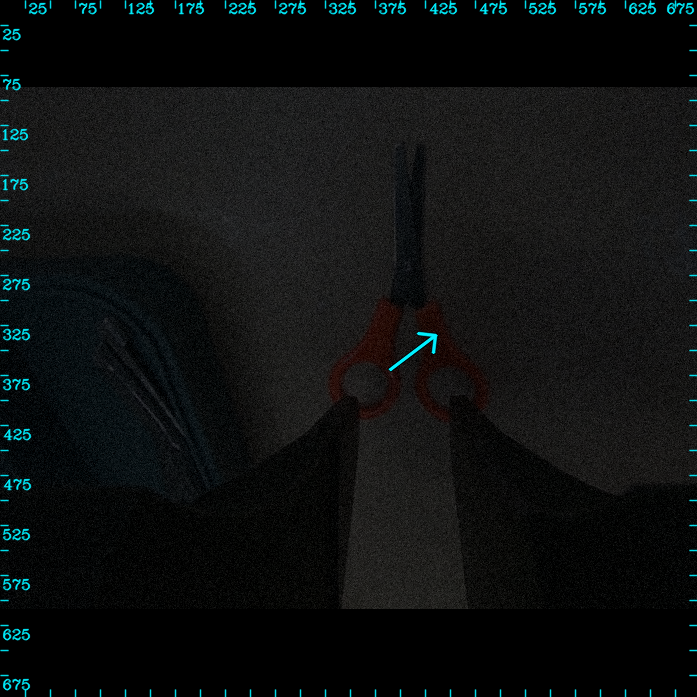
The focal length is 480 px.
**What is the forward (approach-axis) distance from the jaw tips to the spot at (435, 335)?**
1.6 cm

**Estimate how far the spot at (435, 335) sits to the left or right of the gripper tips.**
Right by 1.0 cm

